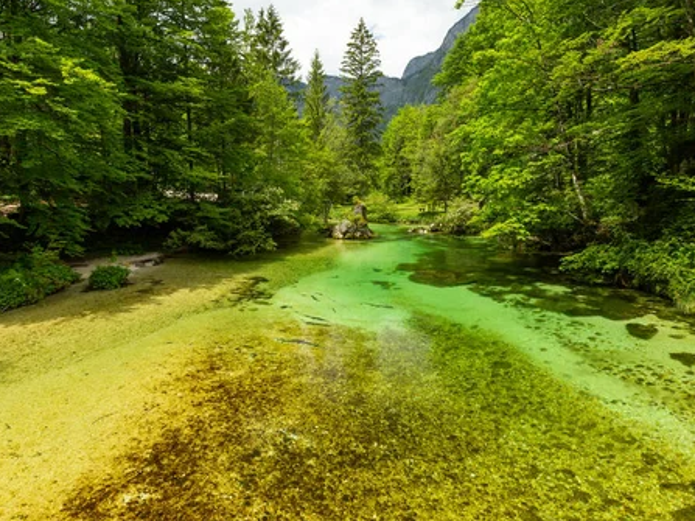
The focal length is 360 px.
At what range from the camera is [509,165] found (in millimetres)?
12446

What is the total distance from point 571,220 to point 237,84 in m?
15.8

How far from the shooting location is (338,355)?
586 cm

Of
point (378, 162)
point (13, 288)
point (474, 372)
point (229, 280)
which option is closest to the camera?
point (474, 372)

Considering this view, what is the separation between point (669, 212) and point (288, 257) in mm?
12523

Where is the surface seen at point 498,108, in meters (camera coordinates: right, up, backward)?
(5.25, 5.31, -12.40)

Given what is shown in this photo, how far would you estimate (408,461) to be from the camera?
3.41 m

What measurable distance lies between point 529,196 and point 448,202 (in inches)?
612

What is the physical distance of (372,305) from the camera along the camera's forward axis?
876 centimetres

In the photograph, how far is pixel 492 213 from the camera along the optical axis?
12.2m

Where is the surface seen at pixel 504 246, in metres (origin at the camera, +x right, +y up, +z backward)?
(7.36, 0.68, -16.81)

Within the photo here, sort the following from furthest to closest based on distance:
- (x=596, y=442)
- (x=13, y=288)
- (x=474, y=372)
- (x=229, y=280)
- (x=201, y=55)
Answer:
1. (x=201, y=55)
2. (x=229, y=280)
3. (x=13, y=288)
4. (x=474, y=372)
5. (x=596, y=442)

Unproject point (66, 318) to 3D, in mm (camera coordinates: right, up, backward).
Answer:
(-5394, -1093, -7105)

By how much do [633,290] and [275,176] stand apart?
573 inches

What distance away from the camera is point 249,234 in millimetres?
15544

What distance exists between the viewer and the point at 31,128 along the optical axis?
23.8ft

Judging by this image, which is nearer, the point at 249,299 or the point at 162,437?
the point at 162,437

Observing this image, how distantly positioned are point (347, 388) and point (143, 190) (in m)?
13.4

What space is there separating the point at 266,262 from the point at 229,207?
11.9 feet

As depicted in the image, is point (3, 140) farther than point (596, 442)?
Yes

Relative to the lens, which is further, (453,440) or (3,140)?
(3,140)

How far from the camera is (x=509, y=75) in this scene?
37.3ft

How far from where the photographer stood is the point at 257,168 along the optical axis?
17.5 meters
